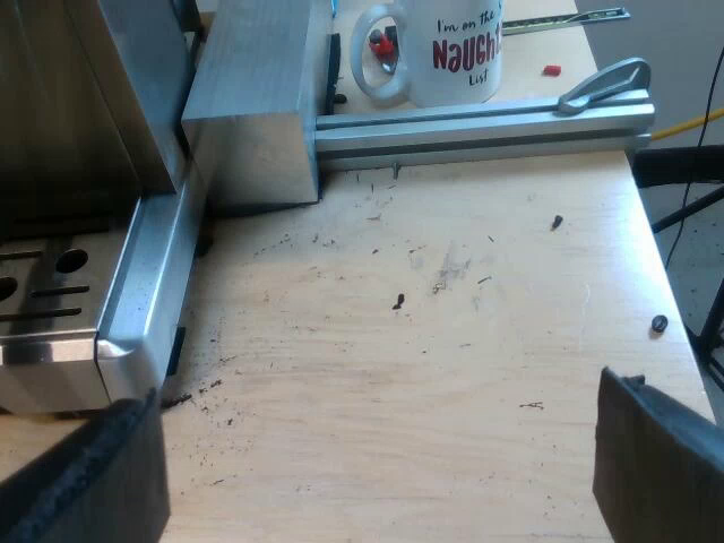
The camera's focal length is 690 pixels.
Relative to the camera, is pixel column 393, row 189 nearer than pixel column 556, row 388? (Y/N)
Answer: N
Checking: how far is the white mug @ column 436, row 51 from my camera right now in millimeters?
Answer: Along the camera's viewing axis, the white mug @ column 436, row 51 is 511 millimetres out.
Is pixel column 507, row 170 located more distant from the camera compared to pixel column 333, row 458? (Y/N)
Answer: Y
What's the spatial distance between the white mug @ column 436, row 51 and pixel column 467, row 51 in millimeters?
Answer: The white mug @ column 436, row 51 and pixel column 467, row 51 sit about 23 millimetres from each other.
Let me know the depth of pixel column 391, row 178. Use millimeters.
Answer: Relative to the camera, pixel column 391, row 178 sits at a depth of 505 millimetres.
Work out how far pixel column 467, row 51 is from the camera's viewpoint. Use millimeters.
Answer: The z-distance from the camera to pixel column 467, row 51 is 512 millimetres.
